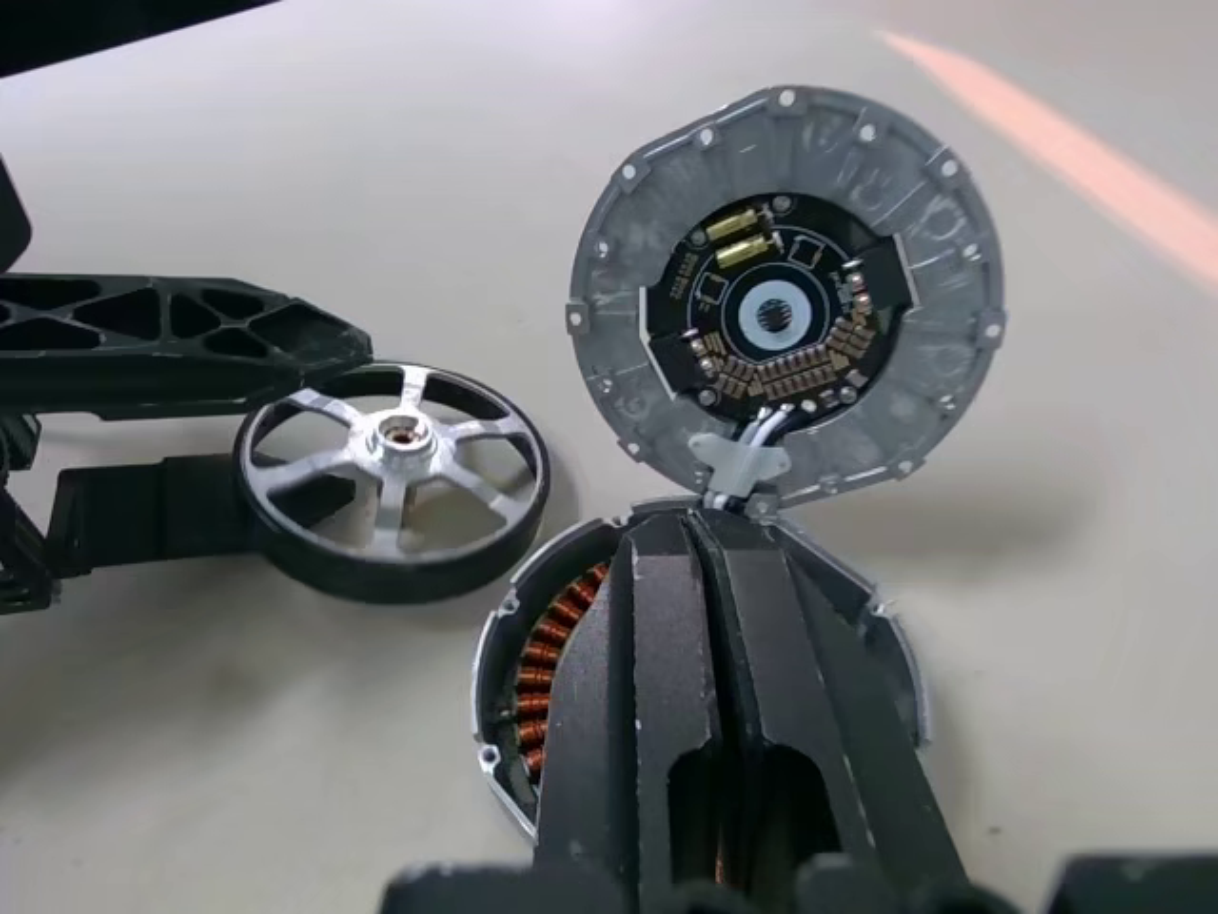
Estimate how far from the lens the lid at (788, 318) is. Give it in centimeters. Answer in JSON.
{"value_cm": 16.5}
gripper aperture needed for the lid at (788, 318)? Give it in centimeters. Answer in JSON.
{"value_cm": 9.0}
